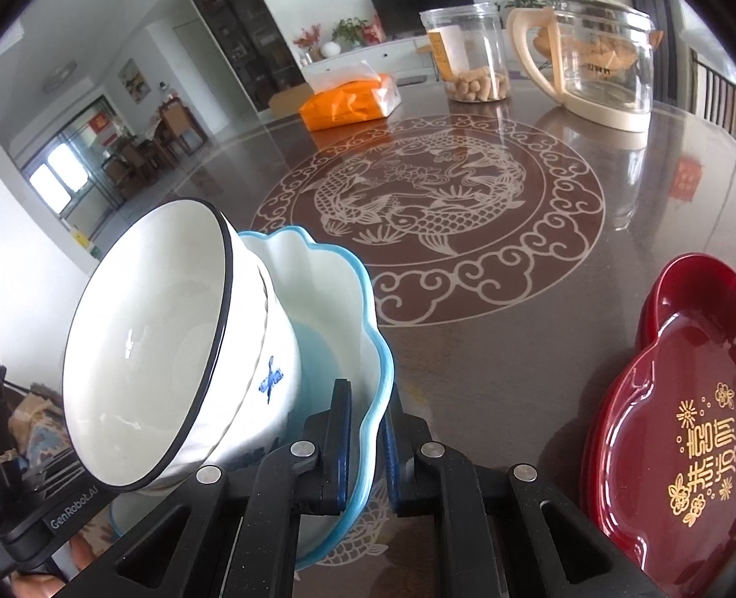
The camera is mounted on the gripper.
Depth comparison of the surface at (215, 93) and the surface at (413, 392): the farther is the surface at (215, 93).
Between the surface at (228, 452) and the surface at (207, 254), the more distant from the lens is the surface at (207, 254).
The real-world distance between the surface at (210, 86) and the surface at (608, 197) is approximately 501 centimetres.
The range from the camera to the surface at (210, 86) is 325 centimetres.
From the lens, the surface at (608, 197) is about 19 centimetres away.
